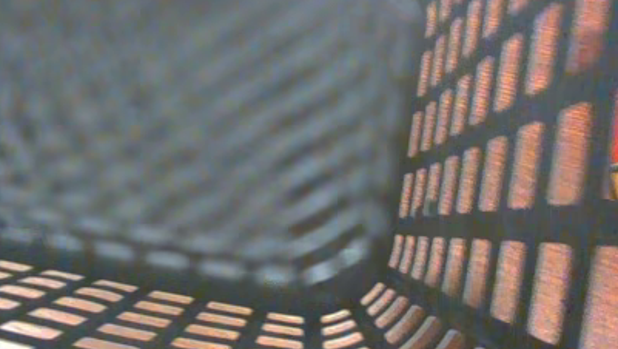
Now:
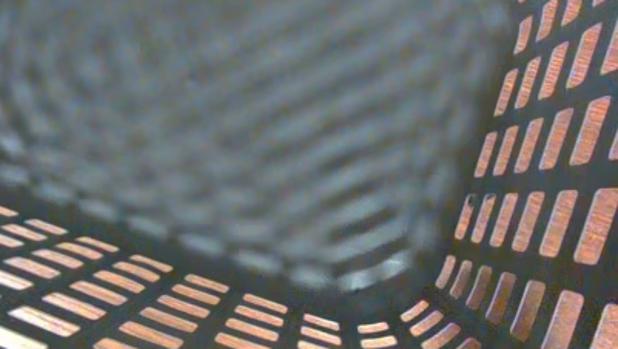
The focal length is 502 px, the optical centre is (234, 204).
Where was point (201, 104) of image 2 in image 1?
[149, 127]
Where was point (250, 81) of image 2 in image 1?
[192, 98]
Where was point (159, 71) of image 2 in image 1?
[106, 103]
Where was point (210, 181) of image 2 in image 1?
[171, 196]
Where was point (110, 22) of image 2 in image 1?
[54, 64]
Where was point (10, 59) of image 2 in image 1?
out of view
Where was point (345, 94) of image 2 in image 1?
[284, 98]
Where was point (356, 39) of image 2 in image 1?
[286, 45]
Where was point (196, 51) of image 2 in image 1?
[138, 79]
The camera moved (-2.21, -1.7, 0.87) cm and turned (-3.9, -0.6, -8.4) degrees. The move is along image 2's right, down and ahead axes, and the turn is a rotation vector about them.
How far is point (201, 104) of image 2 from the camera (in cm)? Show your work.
In image 1: (149, 127)
Lens distortion: small
With the camera's turn undone = (149, 127) rotated by (3.9, 0.6, 8.4) degrees = (168, 80)
Parallax in x = 168 - 201 = -33 px
Pixels from centre = 168 - 234 = -66 px
Depth = (focal length × move right - pixels from centre × move ahead) / parallax = (502 × (-2.21) - (-66) × 0.87) / (-33) = (-1109.42 - (-57.42)) / (-33) = -1052 / (-33) = 31.9 cm
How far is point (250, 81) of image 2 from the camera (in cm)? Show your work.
In image 1: (192, 98)
Lens distortion: small
With the camera's turn undone = (192, 98) rotated by (3.9, 0.6, 8.4) degrees = (215, 57)
Parallax in x = 215 - 250 = -35 px
Pixels from centre = 215 - 234 = -19 px
Depth = (focal length × move right - pixels from centre × move ahead) / parallax = (502 × (-2.21) - (-19) × 0.87) / (-35) = (-1109.42 - (-16.53)) / (-35) = -1092.89 / (-35) = 31.2 cm
